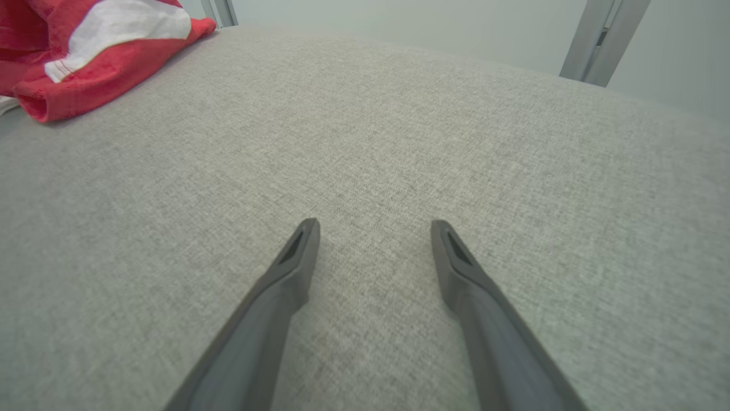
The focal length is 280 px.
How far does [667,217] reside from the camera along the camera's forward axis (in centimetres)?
10.8

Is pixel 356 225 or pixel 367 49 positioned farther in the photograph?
pixel 367 49

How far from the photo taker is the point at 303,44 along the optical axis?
0.975 ft

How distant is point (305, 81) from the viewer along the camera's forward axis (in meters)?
0.220

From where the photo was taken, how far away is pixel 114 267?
112 mm

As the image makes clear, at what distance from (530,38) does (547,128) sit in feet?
1.411

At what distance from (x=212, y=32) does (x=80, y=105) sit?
221mm

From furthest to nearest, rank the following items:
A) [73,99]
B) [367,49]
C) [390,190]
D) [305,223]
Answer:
[367,49]
[73,99]
[390,190]
[305,223]

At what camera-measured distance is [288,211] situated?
0.123m

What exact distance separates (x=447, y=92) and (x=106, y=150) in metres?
0.227

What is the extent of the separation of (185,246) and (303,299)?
0.065 meters

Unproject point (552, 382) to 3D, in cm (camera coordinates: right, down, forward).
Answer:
(3.7, 3.5, 5.3)

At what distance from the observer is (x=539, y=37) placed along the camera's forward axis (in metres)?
0.459

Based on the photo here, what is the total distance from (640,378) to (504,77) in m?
0.205

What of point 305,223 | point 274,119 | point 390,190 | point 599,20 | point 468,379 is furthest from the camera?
point 599,20

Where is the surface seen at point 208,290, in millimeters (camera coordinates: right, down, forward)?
(-57, 31, 101)

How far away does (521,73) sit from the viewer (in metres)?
0.217

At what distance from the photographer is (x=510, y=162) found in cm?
13.6

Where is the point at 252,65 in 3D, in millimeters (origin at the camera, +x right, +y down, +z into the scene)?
(-102, -127, 255)

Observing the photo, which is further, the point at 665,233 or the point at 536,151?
the point at 536,151

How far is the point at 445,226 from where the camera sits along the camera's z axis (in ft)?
0.324
